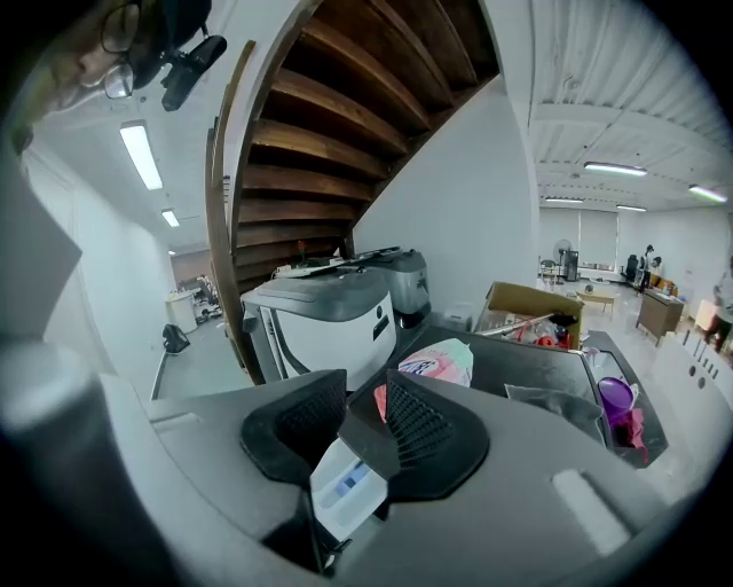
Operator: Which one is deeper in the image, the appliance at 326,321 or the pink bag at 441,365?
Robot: The appliance
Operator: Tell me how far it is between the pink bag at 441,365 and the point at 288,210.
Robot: Approximately 1.414 m
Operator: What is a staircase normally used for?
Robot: It is used for walking up or down between floors.
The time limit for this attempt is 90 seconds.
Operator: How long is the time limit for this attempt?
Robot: 90 seconds
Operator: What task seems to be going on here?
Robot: A gripper seems to be picking up or holding a small white item with a blue mark.
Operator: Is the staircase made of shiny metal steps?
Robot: No, the steps look like brown wood.
